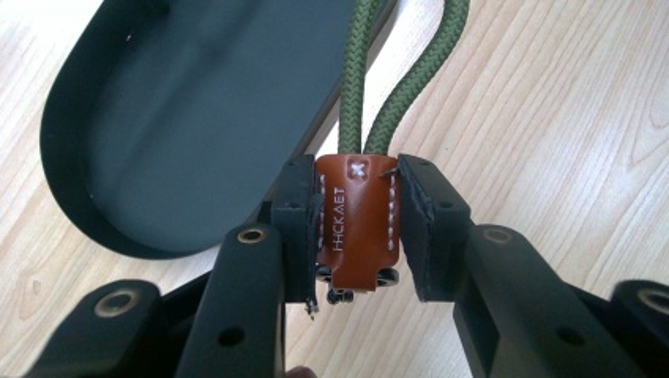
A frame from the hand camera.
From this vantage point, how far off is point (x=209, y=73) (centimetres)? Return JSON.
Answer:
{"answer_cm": 23.8}
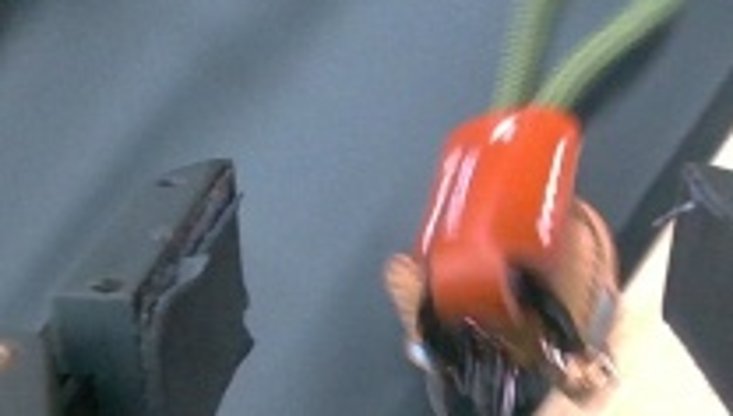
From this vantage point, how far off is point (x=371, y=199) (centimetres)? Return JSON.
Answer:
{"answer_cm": 17.4}
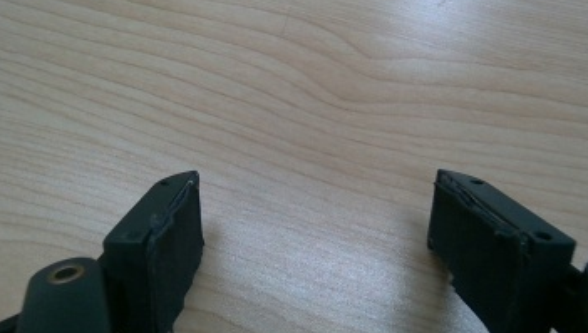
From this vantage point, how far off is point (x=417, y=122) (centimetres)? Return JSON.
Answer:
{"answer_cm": 13.2}
